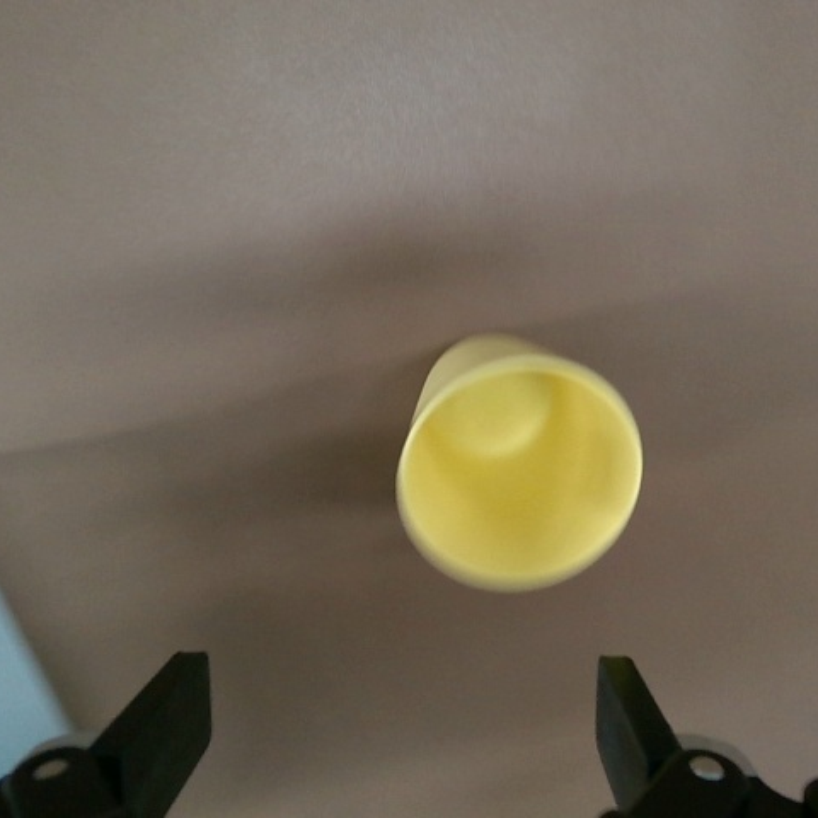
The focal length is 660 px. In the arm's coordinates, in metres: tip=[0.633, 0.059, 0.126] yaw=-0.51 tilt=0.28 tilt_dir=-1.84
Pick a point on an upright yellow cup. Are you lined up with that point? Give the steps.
Upright yellow cup: pixel (520, 486)
Where the gripper would land: (402, 444)
Gap right in the image ≈ 0.047 m
Gap up in the image ≈ -0.009 m
Image right, in the arm's axes = (cos(yaw), sin(yaw)) = (cos(-0.51), sin(-0.51)) = (0.873, -0.488)
Image up, in the arm's axes = (-sin(yaw), cos(yaw)) = (0.488, 0.873)
Move = gap right · image right + gap up · image up = 0.047 · (0.873, -0.488) + (-0.009) · (0.488, 0.873) = (0.037, -0.031) m
Target = tip + move = (0.633, 0.059) + (0.037, -0.031) = (0.670, 0.028) m
Distance to move = √(0.037² + (-0.031)²) = 0.048 m
Lined up (within 0.02 m)? 0.048 ≥ 0.02, so no
